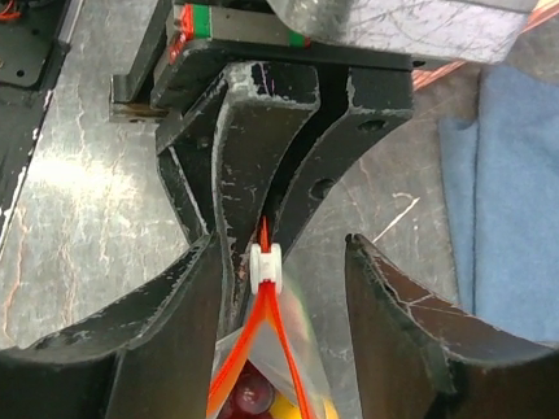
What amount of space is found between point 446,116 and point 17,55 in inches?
15.22

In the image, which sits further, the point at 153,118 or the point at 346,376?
the point at 346,376

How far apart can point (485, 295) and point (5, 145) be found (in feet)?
1.376

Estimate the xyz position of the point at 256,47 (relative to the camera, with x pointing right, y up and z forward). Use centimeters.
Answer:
(-0.5, 3.7, 11.3)

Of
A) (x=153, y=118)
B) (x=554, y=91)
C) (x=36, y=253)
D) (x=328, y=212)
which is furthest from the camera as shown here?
(x=554, y=91)

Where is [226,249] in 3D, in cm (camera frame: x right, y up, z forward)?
(-1.7, -1.3, 16.3)

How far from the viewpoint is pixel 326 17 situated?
0.229 ft

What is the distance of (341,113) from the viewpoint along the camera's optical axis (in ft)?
0.407

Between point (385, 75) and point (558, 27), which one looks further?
point (558, 27)

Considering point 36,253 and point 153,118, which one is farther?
point 36,253

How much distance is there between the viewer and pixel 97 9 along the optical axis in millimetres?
445

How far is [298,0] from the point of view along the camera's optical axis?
7.0 centimetres

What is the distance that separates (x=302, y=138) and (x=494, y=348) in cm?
8.3

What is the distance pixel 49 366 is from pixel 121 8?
1.529ft

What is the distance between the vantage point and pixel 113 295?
400 mm

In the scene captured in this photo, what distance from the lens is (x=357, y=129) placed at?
0.428 feet

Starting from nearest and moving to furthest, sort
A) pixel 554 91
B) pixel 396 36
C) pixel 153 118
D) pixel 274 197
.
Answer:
pixel 396 36 < pixel 274 197 < pixel 153 118 < pixel 554 91

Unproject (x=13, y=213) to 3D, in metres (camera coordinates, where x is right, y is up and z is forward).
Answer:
(-0.208, -0.003, 0.399)

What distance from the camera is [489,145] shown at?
1.522 ft

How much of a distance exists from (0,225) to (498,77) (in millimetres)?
463

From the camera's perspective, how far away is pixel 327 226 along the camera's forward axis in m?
0.440

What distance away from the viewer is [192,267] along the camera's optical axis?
0.115 metres

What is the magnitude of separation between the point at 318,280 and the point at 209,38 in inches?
13.25
